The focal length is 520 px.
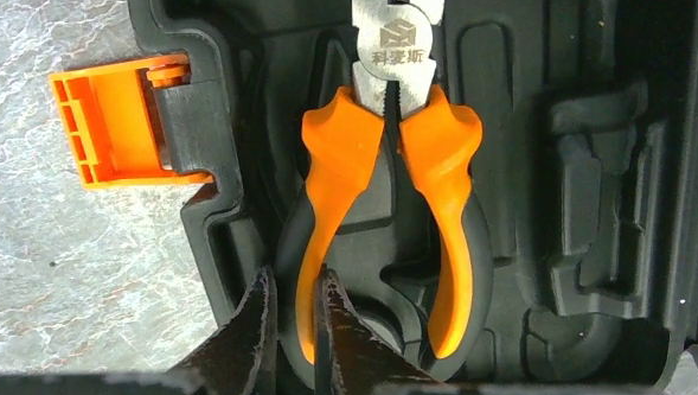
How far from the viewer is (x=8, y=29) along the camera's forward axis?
5.70 inches

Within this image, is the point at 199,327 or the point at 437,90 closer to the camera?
the point at 437,90

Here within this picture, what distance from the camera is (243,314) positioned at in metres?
0.10

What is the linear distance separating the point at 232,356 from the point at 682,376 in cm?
21.7

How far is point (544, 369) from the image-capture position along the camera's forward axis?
0.20 m

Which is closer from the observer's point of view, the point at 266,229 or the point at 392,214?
the point at 266,229

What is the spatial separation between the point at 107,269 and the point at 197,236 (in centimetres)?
5.6

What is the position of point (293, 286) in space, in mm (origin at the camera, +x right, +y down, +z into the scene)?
(-14, 23, 130)

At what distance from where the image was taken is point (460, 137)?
11.5cm

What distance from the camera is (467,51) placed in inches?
6.27

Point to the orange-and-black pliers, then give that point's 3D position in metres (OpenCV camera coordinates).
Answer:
(439,144), at (0.019, -0.012, 0.115)

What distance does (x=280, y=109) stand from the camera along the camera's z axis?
153 mm

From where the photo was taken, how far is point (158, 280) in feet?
0.58

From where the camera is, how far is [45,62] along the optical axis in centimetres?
14.9

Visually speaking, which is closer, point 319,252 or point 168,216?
point 319,252

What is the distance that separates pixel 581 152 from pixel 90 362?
0.602ft

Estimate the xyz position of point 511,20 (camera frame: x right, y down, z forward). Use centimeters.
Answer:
(4.8, -5.2, 15.9)

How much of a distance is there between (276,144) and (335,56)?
0.102 ft
